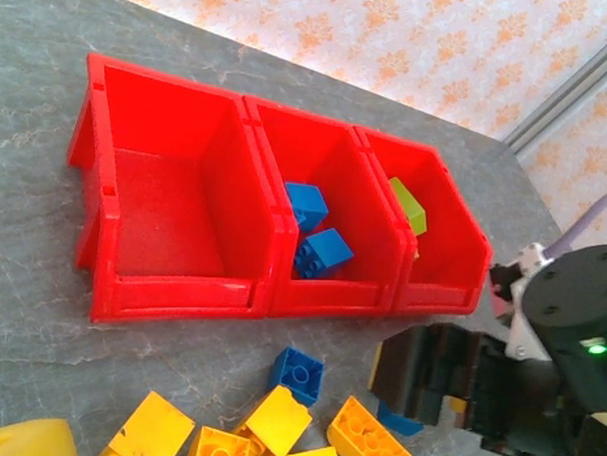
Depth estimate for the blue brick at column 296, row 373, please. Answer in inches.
Approx. 14.3 inches.
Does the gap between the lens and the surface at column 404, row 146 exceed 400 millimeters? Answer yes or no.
Yes.
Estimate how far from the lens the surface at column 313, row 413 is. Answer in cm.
Approx. 36.9 centimeters.
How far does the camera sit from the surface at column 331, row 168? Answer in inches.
Approx. 19.8 inches.
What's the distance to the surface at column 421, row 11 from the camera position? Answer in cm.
Approx. 71.0 centimeters.
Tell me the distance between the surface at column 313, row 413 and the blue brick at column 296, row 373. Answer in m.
Approx. 0.035 meters.
